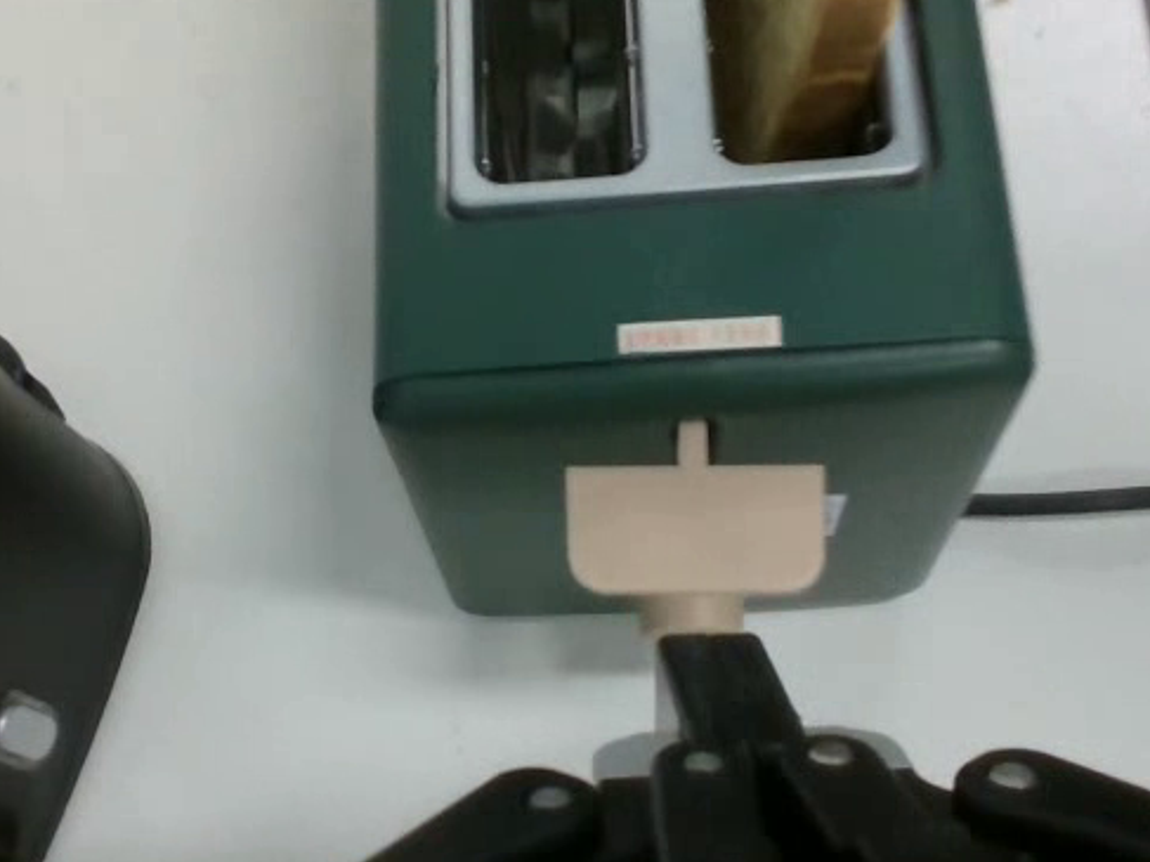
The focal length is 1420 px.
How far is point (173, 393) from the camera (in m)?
0.450
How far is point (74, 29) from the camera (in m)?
0.503
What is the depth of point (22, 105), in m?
0.495
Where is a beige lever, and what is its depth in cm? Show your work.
Position in the image: (693, 525)
Edges: (568, 535), (825, 519)
Size in the image = √((825 - 568)² + (535 - 519)²) = 257 px
True size ≈ 4.6 cm
Distance = focal length · true size / size in the image = 1420 · 4.6 / 257 = 25.4 cm
